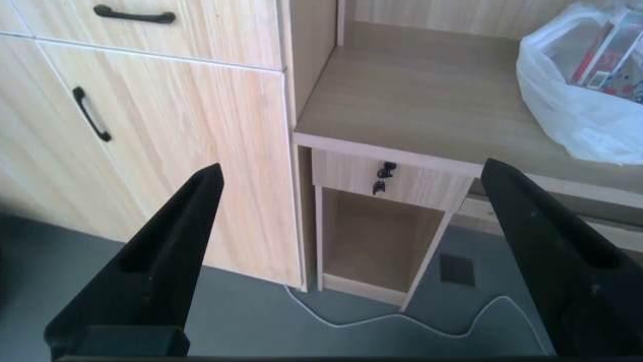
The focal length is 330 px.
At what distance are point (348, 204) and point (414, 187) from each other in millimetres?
499

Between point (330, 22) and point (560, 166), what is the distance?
45.6 cm

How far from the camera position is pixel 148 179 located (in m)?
0.705

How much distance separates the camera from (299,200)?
65.6cm

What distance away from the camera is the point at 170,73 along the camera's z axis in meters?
0.497

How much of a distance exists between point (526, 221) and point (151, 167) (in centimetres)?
70.3

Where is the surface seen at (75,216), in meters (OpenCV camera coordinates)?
(-0.693, 0.099, 0.929)

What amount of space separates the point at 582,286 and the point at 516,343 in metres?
1.048

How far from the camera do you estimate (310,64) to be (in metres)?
0.551

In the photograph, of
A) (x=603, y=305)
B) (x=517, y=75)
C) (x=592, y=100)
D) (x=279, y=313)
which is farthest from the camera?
(x=279, y=313)

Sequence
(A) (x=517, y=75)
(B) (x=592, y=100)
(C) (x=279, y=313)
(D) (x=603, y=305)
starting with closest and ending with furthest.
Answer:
(D) (x=603, y=305) → (B) (x=592, y=100) → (A) (x=517, y=75) → (C) (x=279, y=313)

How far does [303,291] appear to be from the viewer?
38.08 inches

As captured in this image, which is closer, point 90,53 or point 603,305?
point 603,305

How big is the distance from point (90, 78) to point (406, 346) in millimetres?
941

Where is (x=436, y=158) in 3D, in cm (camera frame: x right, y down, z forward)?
(17.3, -3.4, 50.0)

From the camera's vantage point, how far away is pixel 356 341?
907 millimetres

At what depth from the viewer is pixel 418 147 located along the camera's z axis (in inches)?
20.17

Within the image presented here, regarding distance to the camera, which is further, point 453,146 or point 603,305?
point 453,146

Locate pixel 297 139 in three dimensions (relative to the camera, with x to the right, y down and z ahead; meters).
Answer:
(-0.038, -0.065, 0.535)

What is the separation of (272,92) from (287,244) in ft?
1.313

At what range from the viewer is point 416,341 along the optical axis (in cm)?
90.9

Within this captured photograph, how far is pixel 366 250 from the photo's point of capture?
3.162 ft

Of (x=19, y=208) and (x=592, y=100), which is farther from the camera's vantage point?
(x=19, y=208)
